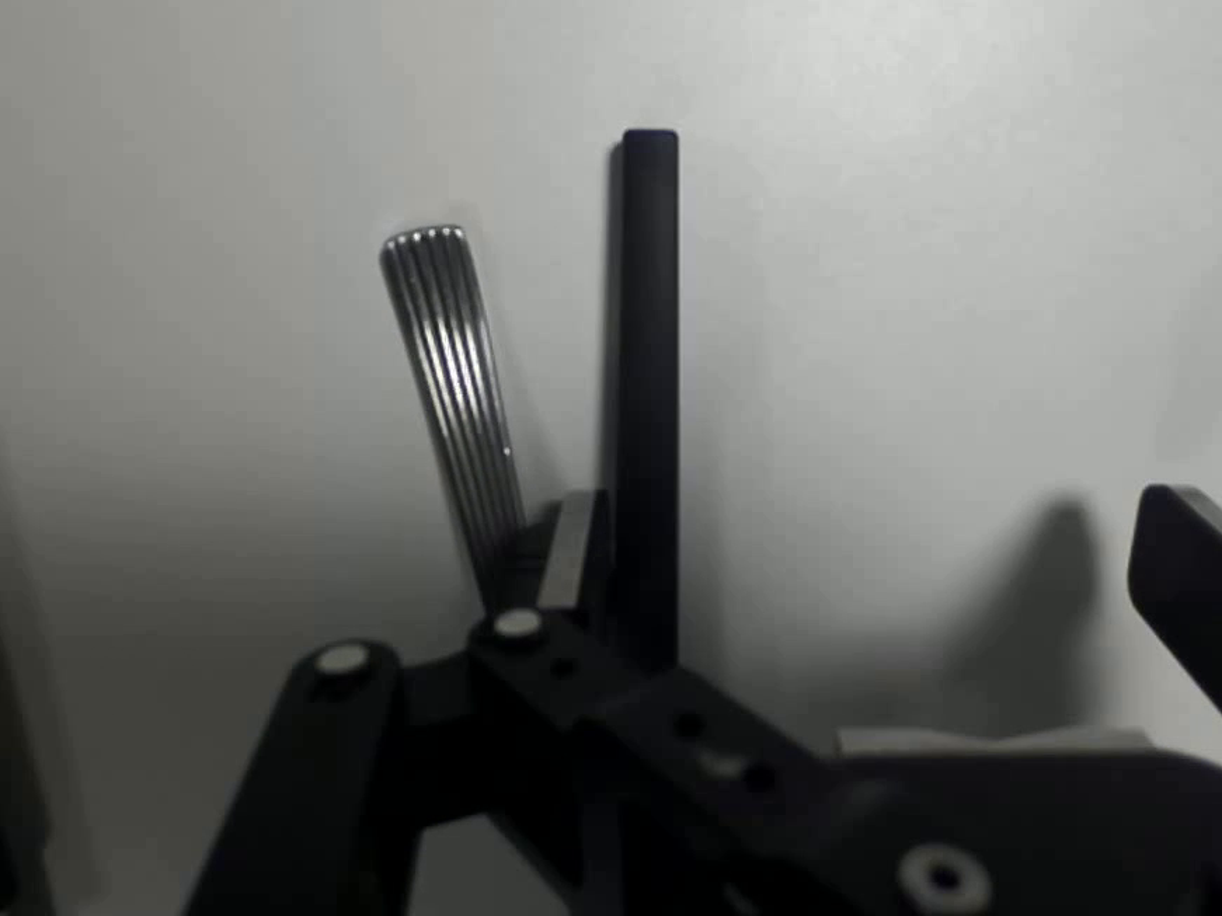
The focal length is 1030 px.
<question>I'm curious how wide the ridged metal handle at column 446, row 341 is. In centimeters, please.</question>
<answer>around 1.3 centimeters</answer>
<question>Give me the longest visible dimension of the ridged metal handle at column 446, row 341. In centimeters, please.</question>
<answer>around 5.5 centimeters</answer>
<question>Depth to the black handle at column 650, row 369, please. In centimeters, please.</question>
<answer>around 16.6 centimeters</answer>
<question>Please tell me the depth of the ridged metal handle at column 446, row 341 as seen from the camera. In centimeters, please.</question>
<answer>around 16.8 centimeters</answer>
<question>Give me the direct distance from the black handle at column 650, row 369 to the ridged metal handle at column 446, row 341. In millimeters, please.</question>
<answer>around 34 millimeters</answer>
